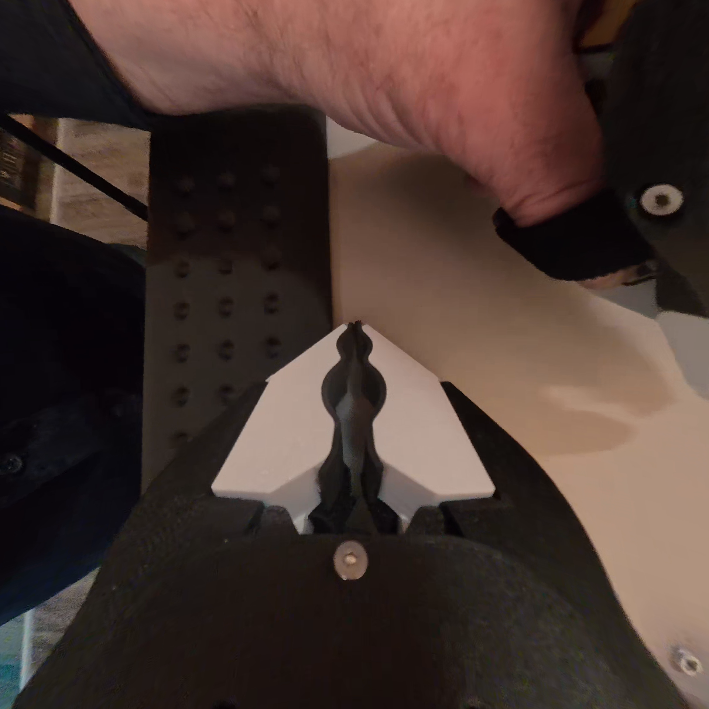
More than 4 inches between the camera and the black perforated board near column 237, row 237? Yes.
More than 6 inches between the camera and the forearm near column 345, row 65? No.
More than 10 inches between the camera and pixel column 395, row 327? No.
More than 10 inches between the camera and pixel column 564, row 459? No.
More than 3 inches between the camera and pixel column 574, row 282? Yes.
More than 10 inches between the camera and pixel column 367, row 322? No.
